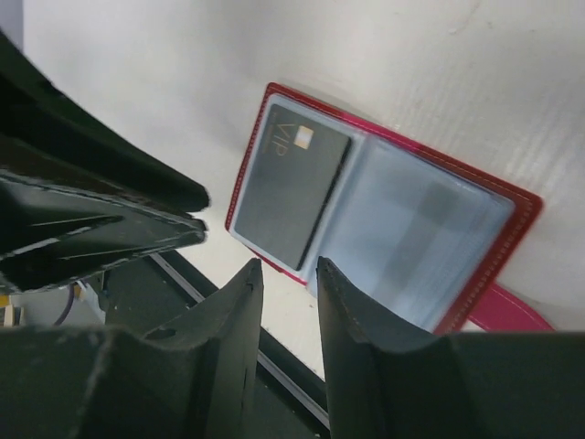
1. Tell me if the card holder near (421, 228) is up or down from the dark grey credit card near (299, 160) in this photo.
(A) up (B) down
B
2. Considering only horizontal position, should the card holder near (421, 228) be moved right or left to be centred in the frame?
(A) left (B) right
A
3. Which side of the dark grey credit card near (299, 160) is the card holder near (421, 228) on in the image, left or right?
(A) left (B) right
B
